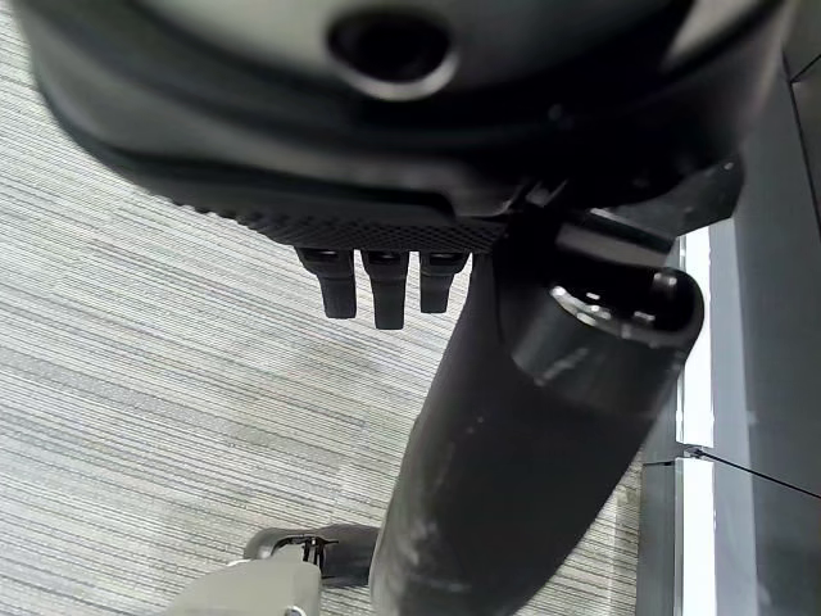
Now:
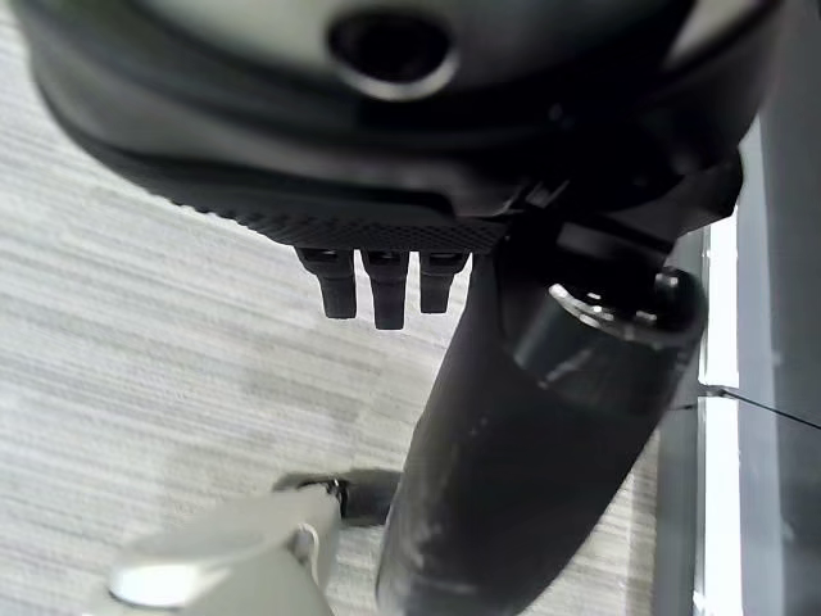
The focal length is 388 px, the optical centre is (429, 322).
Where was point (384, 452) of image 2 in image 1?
[363, 507]
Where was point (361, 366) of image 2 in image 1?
[344, 418]
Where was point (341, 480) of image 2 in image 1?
[320, 538]
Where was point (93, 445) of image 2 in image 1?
[69, 498]
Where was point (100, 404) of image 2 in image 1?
[80, 456]
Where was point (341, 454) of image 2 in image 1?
[320, 510]
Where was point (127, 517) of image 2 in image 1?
[99, 574]
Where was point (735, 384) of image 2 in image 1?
[711, 445]
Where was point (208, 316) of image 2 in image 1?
[194, 367]
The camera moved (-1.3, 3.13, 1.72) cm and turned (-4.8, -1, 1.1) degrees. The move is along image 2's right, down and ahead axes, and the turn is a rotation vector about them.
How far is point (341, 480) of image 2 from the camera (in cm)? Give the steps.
In image 1: (320, 538)
Lens distortion: small
Corrected for the turn = (320, 538) rotated by (4.8, 1, -1.1) degrees = (335, 498)
Disparity in y = 498 - 480 = 18 px
Pixels from centre = 498 - 322 = 176 px
Depth = (focal length * move down - pixels from centre * move ahead) / disparity = (388 * 3.13 - 176 * 1.72) / 18 = (1214.44 - 302.72) / 18 = 911.72 / 18 = 50.7 cm
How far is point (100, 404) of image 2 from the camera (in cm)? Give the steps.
In image 1: (80, 456)
Lens distortion: small
Corrected for the turn = (80, 456) rotated by (4.8, 1, -1.1) degrees = (103, 425)
Disparity in y = 425 - 404 = 21 px
Pixels from centre = 425 - 322 = 103 px
Depth = (focal length * move down - pixels from centre * move ahead) / disparity = (388 * 3.13 - 103 * 1.72) / 21 = (1214.44 - 177.16) / 21 = 1037.28 / 21 = 49.4 cm
